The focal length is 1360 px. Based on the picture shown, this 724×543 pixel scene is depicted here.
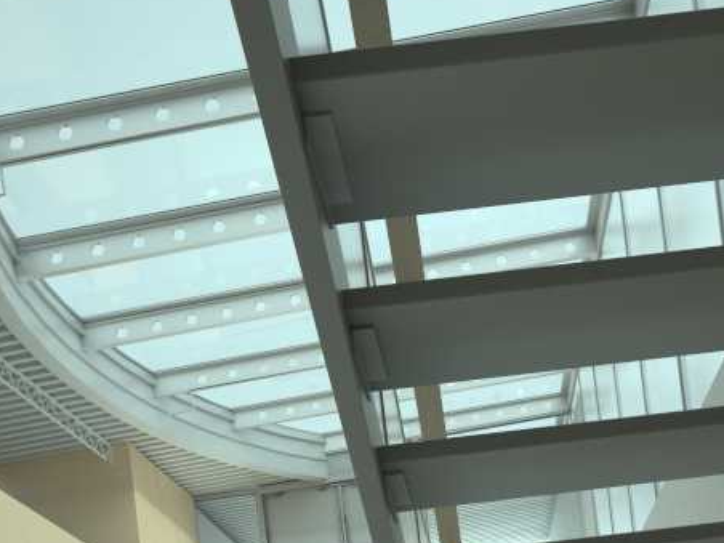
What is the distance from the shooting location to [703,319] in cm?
285

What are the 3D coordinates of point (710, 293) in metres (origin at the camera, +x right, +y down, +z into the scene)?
(0.66, 0.03, 2.73)

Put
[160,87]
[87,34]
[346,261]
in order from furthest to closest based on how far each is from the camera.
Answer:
[160,87] → [87,34] → [346,261]

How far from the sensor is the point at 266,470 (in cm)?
1625

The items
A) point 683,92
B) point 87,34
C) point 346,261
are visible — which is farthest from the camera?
point 87,34

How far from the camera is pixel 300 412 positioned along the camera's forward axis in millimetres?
15742

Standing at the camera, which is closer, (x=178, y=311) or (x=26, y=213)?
(x=26, y=213)

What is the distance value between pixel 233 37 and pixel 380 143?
6.63 meters

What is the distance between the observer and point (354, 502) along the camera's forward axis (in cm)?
1710

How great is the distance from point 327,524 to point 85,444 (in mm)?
4269

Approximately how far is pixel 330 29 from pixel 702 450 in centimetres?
615

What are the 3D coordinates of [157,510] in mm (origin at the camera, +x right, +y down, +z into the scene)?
(-2248, 2468, 15168)

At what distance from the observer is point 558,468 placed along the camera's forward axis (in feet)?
10.6

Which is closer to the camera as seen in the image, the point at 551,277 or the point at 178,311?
the point at 551,277

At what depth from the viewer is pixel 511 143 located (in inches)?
97.4

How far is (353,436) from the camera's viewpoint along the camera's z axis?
2.85 m

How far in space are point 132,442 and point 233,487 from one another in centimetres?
286

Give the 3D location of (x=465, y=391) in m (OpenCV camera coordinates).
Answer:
(1.18, 1.31, 16.56)

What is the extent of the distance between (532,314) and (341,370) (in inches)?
15.1

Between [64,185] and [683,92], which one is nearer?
[683,92]

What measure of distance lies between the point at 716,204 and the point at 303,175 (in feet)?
16.5

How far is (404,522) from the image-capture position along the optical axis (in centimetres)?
423

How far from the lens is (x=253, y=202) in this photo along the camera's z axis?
11.0 metres
